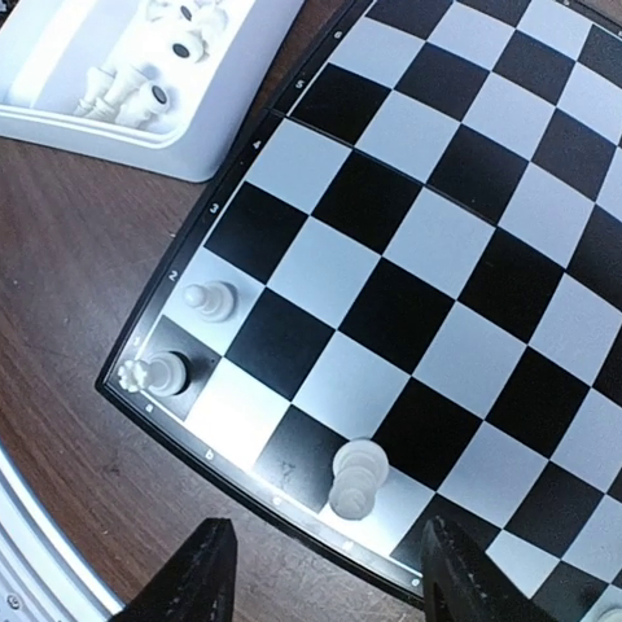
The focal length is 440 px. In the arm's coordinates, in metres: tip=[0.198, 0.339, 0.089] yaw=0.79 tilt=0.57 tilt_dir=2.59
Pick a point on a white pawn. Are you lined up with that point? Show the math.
White pawn: pixel (359, 465)
Spot straight below the gripper: (340, 512)
Gap right in the picture ≈ 0.004 m
Gap up in the picture ≈ 0.008 m
Picture right, in the arm's axes = (cos(yaw), sin(yaw)) = (cos(0.79), sin(0.79)) = (0.704, 0.710)
Picture up, in the arm's axes = (-sin(yaw), cos(yaw)) = (-0.710, 0.704)
Move = gap right × picture right + gap up × picture up = 0.004 × (0.704, 0.710) + 0.008 × (-0.710, 0.704) = (-0.003, 0.008) m
Target = tip + move = (0.198, 0.339) + (-0.003, 0.008) = (0.195, 0.347) m
Length of the move = √((-0.003)² + 0.008²) = 0.009 m
Lined up (within 0.02 m)? 0.009 < 0.02, so yes
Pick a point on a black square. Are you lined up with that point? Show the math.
Black square: pixel (397, 314)
Spot straight below the gripper: (340, 512)
Gap right in the picture ≈ 0.017 m
Gap up in the picture ≈ 0.060 m
Picture right, in the arm's axes = (cos(yaw), sin(yaw)) = (cos(0.79), sin(0.79)) = (0.704, 0.710)
Picture up, in the arm's axes = (-sin(yaw), cos(yaw)) = (-0.710, 0.704)
Move = gap right × picture right + gap up × picture up = 0.017 × (0.704, 0.710) + 0.060 × (-0.710, 0.704) = (-0.031, 0.054) m
Target = tip + move = (0.198, 0.339) + (-0.031, 0.054) = (0.167, 0.393) m
Length of the move = √((-0.031)² + 0.054²) = 0.062 m
Lined up (within 0.02 m)? 0.062 ≥ 0.02, so no
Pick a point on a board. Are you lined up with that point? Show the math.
Board: pixel (465, 227)
Spot straight below the gripper: (340, 512)
Gap right in the picture ≈ 0.045 m
Gap up in the picture ≈ 0.091 m
Picture right, in the arm's axes = (cos(yaw), sin(yaw)) = (cos(0.79), sin(0.79)) = (0.704, 0.710)
Picture up, in the arm's axes = (-sin(yaw), cos(yaw)) = (-0.710, 0.704)
Move = gap right × picture right + gap up × picture up = 0.045 × (0.704, 0.710) + 0.091 × (-0.710, 0.704) = (-0.033, 0.096) m
Target = tip + move = (0.198, 0.339) + (-0.033, 0.096) = (0.165, 0.435) m
Length of the move = √((-0.033)² + 0.096²) = 0.102 m
Lined up (within 0.02 m)? 0.102 ≥ 0.02, so no
